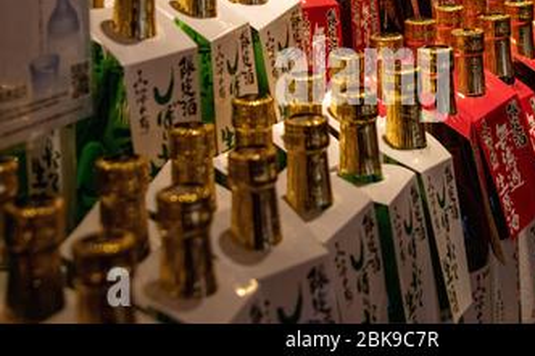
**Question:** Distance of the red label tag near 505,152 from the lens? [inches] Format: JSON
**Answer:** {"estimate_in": 61.4}

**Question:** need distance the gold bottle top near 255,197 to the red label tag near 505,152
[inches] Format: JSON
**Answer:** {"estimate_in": 14.7}

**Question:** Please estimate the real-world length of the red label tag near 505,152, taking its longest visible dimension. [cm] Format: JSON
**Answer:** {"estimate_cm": 13.2}

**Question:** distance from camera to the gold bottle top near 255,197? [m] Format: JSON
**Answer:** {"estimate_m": 1.243}

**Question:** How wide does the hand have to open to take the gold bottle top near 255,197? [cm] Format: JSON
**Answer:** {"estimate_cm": 3.0}

